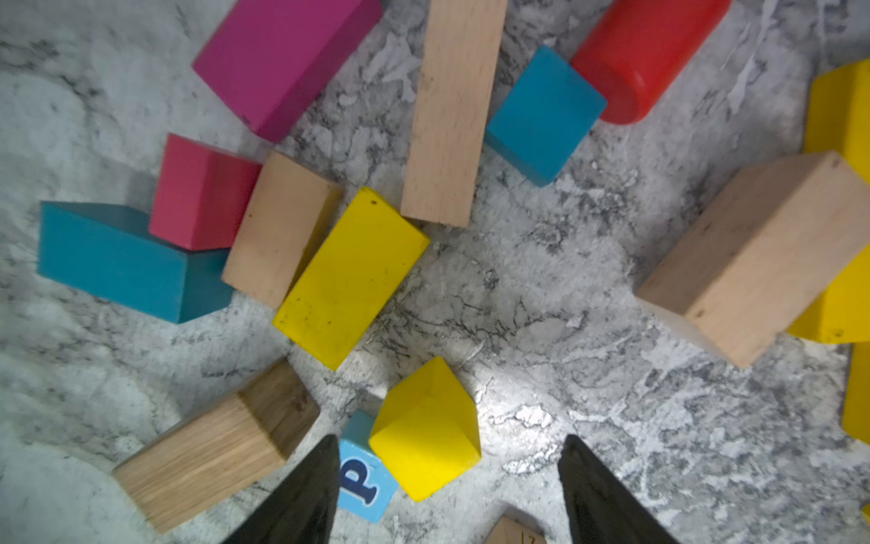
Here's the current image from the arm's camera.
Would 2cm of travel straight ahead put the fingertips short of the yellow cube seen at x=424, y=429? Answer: no
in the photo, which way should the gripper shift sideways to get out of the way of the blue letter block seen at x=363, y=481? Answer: right
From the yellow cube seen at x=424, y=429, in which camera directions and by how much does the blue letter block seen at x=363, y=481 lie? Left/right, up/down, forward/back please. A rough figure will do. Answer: 3cm to the left, 3cm down, 2cm forward
